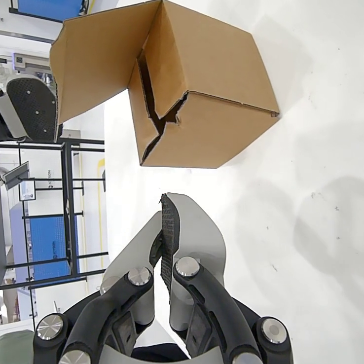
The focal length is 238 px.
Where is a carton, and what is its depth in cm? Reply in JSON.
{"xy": [195, 105], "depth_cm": 14.0}
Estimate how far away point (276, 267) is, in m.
0.18
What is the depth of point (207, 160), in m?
0.21
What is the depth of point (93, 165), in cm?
323.9
